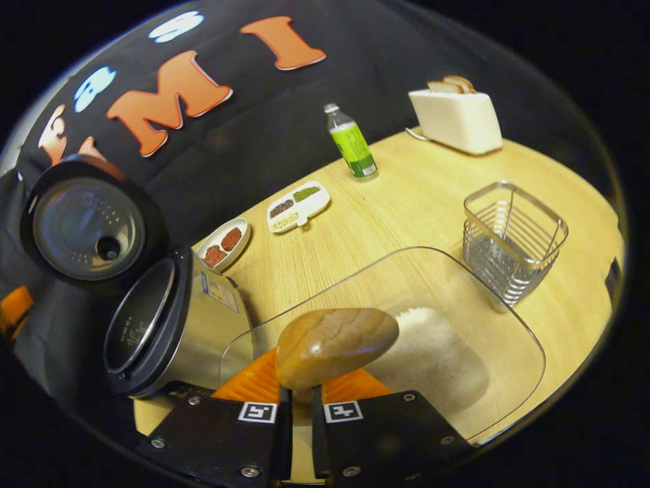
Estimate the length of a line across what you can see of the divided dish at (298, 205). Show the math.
Physical size ≈ 16.4 cm
Edges: (267, 226), (327, 191)
Size in the image = √((327 − 267)² + (226 − 191)²) = 69 px
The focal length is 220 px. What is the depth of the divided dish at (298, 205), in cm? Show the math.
Distance from the camera = focal length × physical size ÷ size in the image = 220 × 16.4 ÷ 69 = 52.3 cm
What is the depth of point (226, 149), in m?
0.55
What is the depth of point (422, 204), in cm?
29.9
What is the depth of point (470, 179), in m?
0.27
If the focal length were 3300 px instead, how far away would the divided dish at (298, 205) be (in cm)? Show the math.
Distance from the camera = focal length × physical size ÷ size in the image = 3300 × 16.4 ÷ 69 = 784.3 cm
